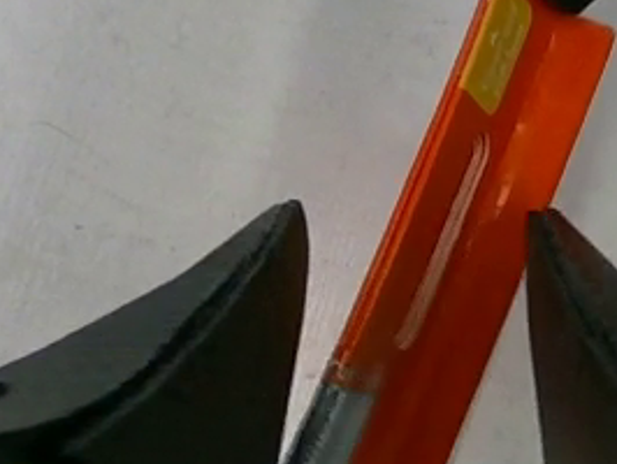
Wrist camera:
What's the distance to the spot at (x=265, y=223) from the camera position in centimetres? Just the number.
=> 13.5
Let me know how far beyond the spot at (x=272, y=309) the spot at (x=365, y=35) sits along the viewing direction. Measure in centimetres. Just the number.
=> 21.7
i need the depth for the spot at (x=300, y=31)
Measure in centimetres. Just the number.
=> 34.6
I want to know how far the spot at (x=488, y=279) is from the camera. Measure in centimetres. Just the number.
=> 15.1
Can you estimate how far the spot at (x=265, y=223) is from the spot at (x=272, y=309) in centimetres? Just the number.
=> 1.5
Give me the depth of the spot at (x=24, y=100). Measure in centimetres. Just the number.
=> 35.3
